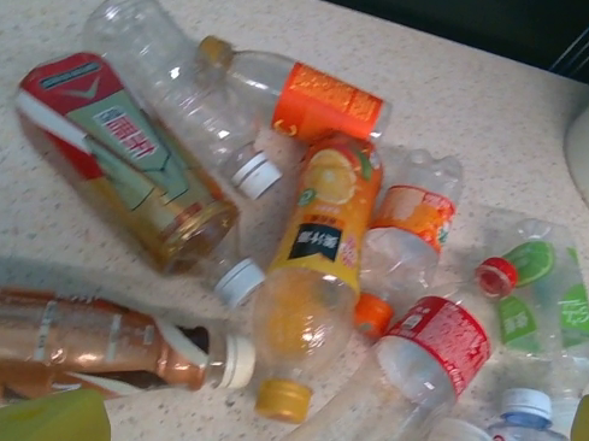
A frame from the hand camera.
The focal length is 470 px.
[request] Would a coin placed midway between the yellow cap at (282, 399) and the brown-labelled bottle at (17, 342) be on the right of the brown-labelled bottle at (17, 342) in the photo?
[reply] yes
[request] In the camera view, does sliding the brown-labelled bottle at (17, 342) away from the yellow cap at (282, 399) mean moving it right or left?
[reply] left
